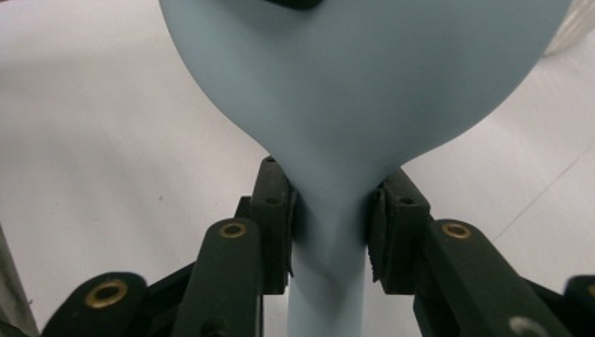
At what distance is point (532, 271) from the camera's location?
0.166m

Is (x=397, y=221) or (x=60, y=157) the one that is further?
(x=60, y=157)

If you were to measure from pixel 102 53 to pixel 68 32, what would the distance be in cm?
4.1

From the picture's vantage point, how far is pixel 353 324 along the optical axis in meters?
0.094

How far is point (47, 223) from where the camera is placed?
0.598 feet

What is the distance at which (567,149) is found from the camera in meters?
0.199

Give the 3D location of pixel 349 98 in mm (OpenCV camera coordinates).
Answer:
(11, -15, 69)

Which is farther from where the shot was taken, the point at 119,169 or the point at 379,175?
the point at 119,169

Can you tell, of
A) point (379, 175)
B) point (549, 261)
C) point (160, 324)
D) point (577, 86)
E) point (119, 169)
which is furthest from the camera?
point (577, 86)

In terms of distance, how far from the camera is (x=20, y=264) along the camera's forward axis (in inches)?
6.75

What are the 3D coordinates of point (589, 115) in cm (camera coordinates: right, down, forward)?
(19.0, -3.5, 21.0)

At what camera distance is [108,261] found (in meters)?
0.172

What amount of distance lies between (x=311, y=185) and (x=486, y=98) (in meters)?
0.045

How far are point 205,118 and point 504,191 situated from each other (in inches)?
7.42

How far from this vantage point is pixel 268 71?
69 millimetres

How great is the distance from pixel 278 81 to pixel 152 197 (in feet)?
0.486

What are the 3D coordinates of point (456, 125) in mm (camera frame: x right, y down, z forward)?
(36, -10, 74)

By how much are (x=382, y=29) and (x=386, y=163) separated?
0.109 ft

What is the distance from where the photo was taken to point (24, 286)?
16.6cm

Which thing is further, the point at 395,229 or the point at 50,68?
the point at 50,68

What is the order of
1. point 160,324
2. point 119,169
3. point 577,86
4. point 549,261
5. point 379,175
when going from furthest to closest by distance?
point 577,86 → point 119,169 → point 549,261 → point 379,175 → point 160,324

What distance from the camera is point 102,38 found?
25.2 centimetres
